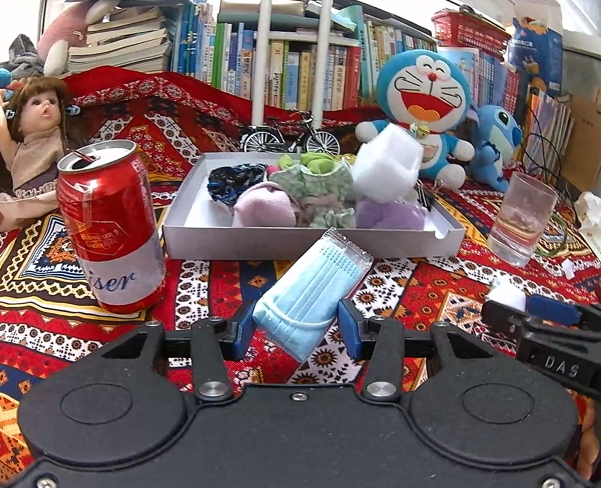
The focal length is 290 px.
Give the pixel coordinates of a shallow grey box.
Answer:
[301,244]

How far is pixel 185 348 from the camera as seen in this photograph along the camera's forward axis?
0.303ft

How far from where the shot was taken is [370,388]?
6.1cm

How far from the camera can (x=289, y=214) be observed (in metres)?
0.24

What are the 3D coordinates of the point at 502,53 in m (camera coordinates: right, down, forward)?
(0.547, -0.510, 0.496)

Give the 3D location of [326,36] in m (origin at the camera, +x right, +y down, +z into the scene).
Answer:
(0.048, -0.373, 0.418)

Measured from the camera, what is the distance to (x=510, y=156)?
0.49m

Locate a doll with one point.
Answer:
(32,140)

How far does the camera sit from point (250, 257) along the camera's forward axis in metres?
0.25

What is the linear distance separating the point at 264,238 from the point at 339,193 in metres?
0.08

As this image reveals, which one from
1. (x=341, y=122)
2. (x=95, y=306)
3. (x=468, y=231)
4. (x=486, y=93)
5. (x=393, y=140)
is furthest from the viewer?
(x=486, y=93)

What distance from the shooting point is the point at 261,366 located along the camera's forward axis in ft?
0.55

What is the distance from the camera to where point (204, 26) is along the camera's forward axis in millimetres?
366

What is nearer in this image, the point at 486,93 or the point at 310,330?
the point at 310,330

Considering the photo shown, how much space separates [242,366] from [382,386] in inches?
4.94

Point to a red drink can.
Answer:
[109,225]

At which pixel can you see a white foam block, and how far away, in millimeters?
(389, 167), 252 millimeters

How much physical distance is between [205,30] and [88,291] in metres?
0.44

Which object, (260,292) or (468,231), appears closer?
(260,292)

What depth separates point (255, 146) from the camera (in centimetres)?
46.6

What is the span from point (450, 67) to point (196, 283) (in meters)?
0.49

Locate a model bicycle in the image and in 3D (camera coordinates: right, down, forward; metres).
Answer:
[289,138], at (-0.019, -0.188, 0.489)
